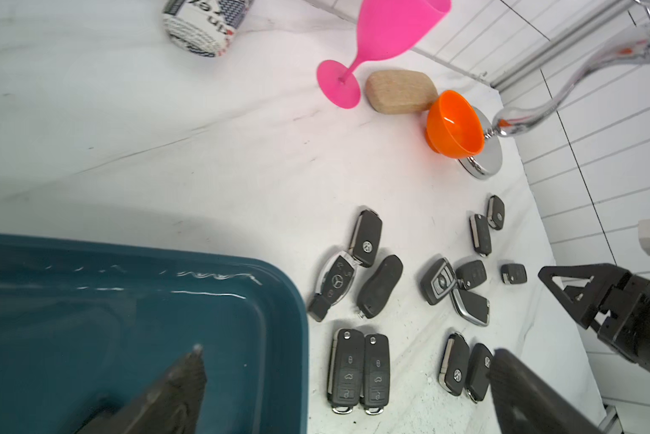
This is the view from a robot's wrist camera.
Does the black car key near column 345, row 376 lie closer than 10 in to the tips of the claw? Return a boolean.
True

